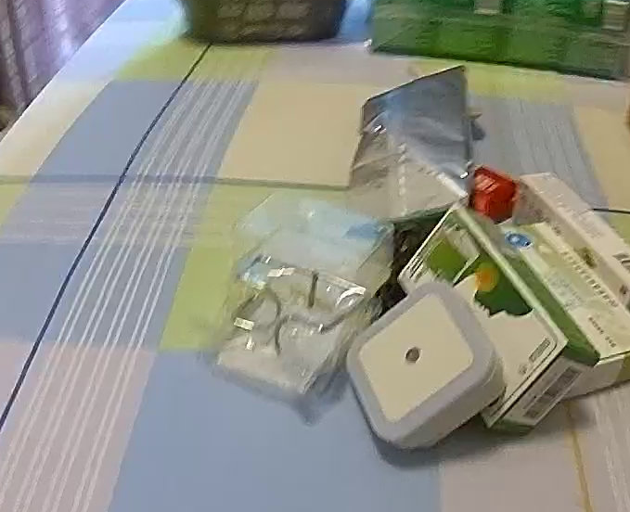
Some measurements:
The surface at (x=157, y=404) vs the surface at (x=422, y=502), which is nearer the lens? Use a full sentence.
Comparing the surface at (x=157, y=404) and the surface at (x=422, y=502), the smaller distance from the camera belongs to the surface at (x=422, y=502).

The surface at (x=541, y=419) vs the surface at (x=10, y=281), which is nearer the lens? Use a full sentence.
Comparing the surface at (x=541, y=419) and the surface at (x=10, y=281), the smaller distance from the camera belongs to the surface at (x=541, y=419).

The surface at (x=183, y=454) is how far from the camera? Use a full sentence.
The picture puts the surface at (x=183, y=454) at a depth of 31.0 cm.

Is the gap between the camera and the surface at (x=371, y=454) smaller than 60 cm? Answer yes or no.
Yes

How far back from the lens is the surface at (x=315, y=325)? Use a full sentence.
The z-distance from the camera to the surface at (x=315, y=325) is 35.6 cm.

